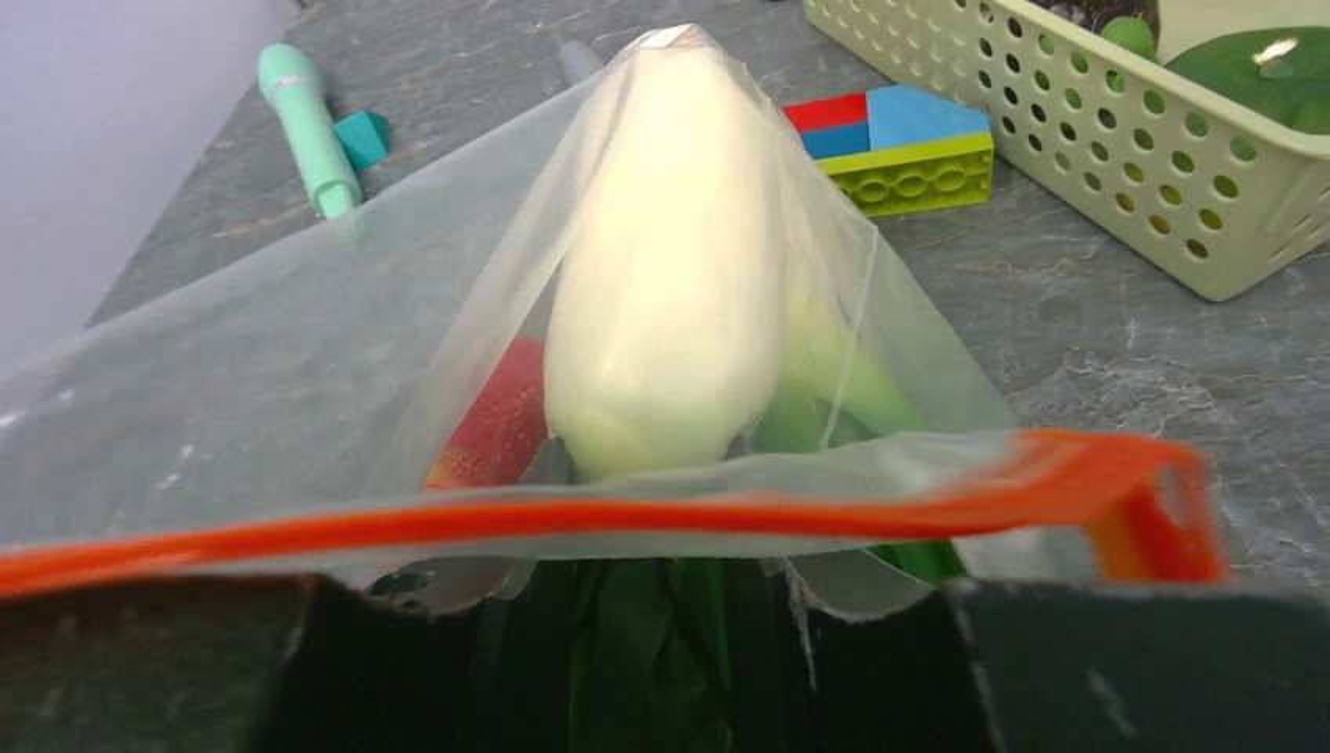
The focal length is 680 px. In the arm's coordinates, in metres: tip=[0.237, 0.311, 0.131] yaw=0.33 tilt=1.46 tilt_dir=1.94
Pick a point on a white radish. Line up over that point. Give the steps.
White radish: pixel (667, 267)
Spot straight below the gripper: (654, 454)
Gap right in the image ~ 0.014 m
Gap up in the image ~ 0.020 m
Image right, in the arm's axes = (cos(yaw), sin(yaw)) = (cos(0.33), sin(0.33)) = (0.946, 0.324)
Image up, in the arm's axes = (-sin(yaw), cos(yaw)) = (-0.324, 0.946)
Move = gap right * image right + gap up * image up = 0.014 * (0.946, 0.324) + 0.020 * (-0.324, 0.946) = (0.007, 0.023) m
Target = tip + move = (0.237, 0.311) + (0.007, 0.023) = (0.244, 0.334) m
Length of the move = sqrt(0.007**2 + 0.023**2) = 0.024 m
Lined up before moving (within 0.02 m)? 0.024 >= 0.02, so no
